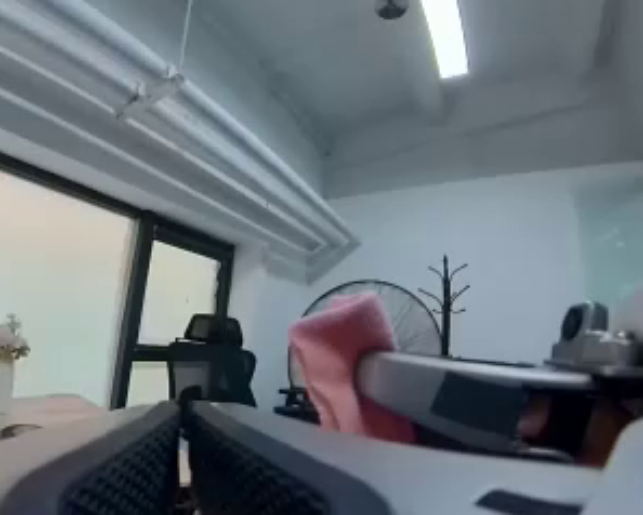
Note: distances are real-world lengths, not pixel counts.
[request] Distance, the spot at (230, 384) to the spot at (306, 295)?
[reply] 5.4 feet
[request] how much farther is the spot at (325, 139) compared to the spot at (230, 384)
[reply] 6.1 feet
[request] Now find how far the spot at (161, 306) is from the spot at (18, 122).
[reply] 4.6 feet
[request] Measure how far the spot at (325, 139) and the spot at (18, 258) are from each other.
[reply] 10.5 feet
[request] Need to know the nearer one: the spot at (306, 295) or the spot at (18, 122).
[reply] The spot at (18, 122)
